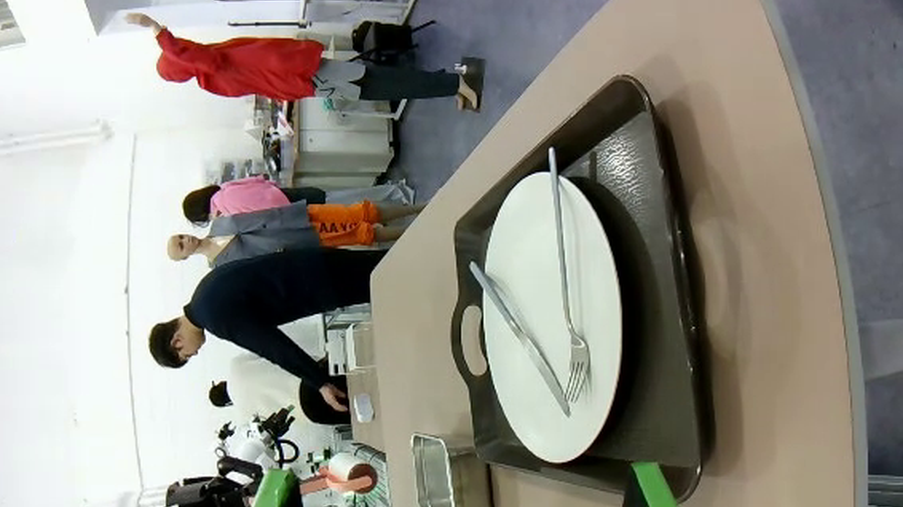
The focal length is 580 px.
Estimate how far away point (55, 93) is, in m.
3.896
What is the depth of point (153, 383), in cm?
444.2
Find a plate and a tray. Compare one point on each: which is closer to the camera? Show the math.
Plate: pixel (524, 239), depth ≈ 54.4 cm
Tray: pixel (611, 144), depth ≈ 42.6 cm
Compare the depths: 42.6 < 54.4
Answer: tray
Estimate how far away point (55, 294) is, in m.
4.112
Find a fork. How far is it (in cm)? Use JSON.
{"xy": [579, 351], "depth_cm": 47.0}
